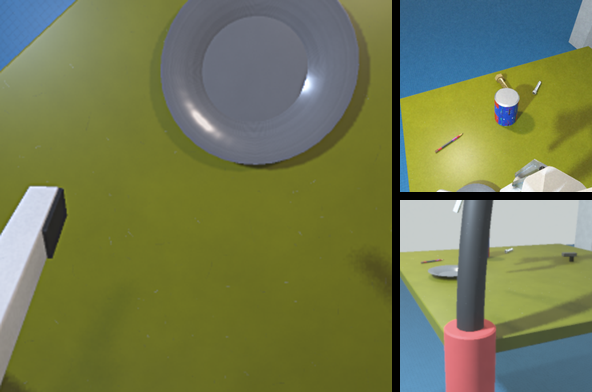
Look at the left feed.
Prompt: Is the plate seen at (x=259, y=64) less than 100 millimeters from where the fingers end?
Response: No.

